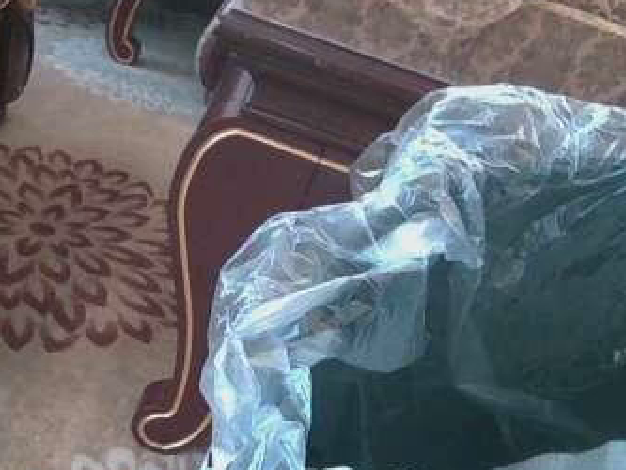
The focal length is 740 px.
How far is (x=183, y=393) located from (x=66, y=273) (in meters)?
0.36

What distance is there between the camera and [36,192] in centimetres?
121.1

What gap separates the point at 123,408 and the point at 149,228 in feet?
1.45

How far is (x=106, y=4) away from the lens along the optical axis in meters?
2.27

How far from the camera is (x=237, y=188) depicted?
67.7 centimetres

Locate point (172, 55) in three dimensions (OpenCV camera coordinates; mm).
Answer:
(-396, -500, 2076)

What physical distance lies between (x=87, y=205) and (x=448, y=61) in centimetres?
74.8

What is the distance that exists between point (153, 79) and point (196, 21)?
65.6 centimetres

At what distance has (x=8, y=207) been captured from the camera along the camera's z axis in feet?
3.75

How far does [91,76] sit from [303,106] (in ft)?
4.07

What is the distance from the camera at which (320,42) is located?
0.59 metres

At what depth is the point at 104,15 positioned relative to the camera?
2161 mm

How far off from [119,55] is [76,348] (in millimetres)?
1141

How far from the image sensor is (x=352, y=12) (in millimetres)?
740

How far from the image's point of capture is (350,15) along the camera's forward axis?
716 millimetres

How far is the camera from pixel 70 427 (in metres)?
0.81

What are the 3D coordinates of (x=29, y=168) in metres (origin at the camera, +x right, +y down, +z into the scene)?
(-0.499, -0.118, 1.266)

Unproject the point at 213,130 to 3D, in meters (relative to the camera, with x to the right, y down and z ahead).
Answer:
(-0.089, -0.092, 0.658)
